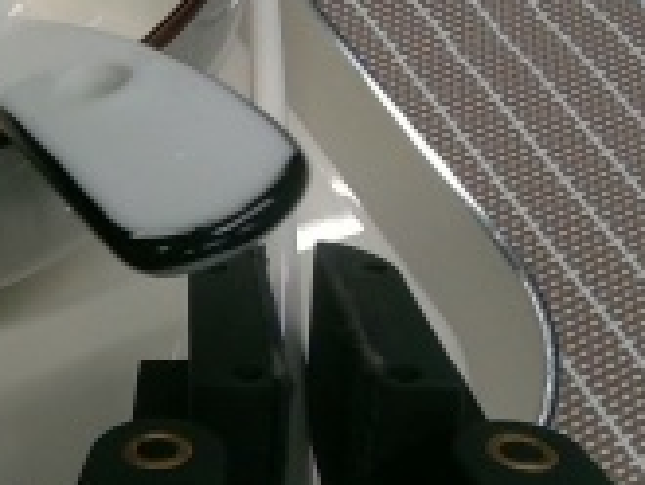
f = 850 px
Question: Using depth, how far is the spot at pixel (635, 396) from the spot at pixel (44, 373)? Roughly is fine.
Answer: 0.10 m

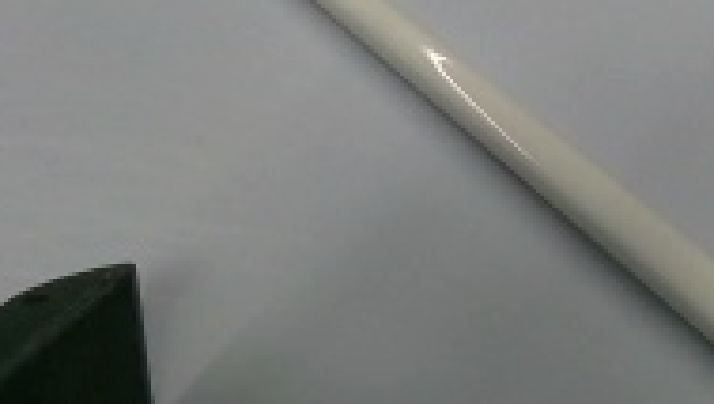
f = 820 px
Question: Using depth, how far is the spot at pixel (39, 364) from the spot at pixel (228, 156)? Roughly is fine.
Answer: 0.05 m

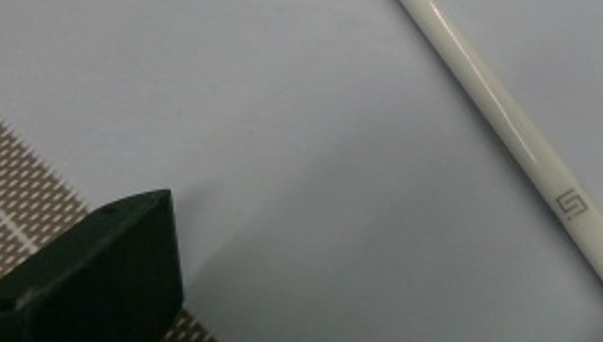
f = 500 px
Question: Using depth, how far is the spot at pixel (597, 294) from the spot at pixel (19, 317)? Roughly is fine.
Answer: 0.09 m

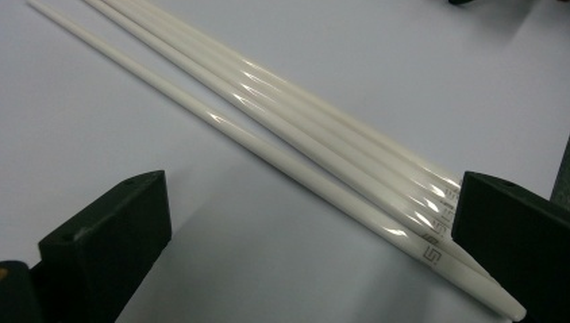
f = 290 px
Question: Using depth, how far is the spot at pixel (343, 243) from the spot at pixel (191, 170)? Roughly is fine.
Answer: 0.06 m

